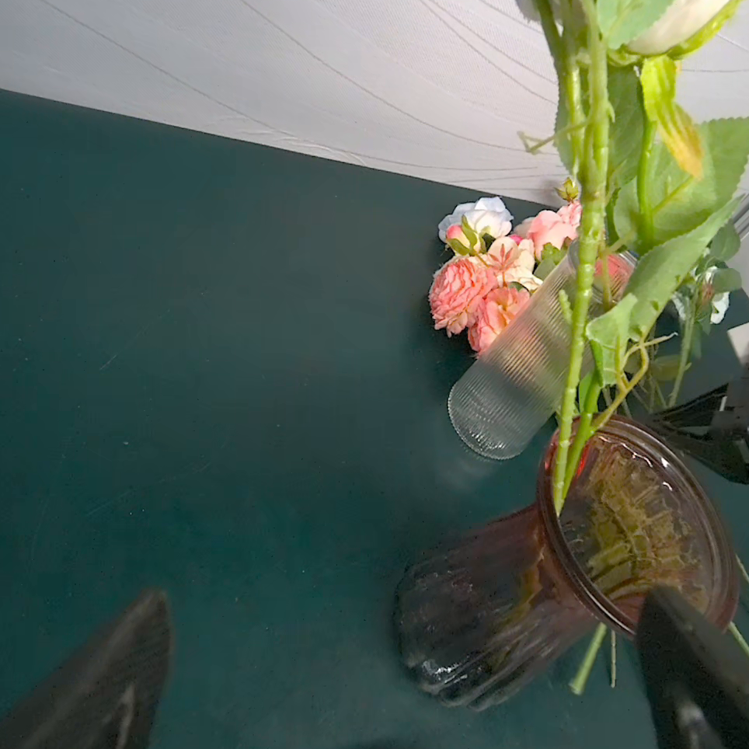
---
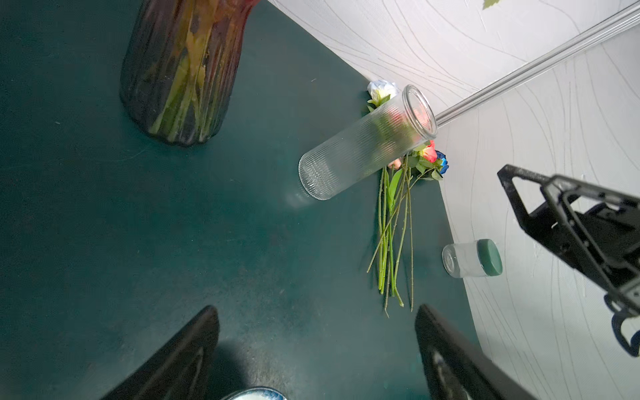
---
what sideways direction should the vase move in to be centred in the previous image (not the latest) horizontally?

left

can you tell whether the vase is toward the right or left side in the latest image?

left

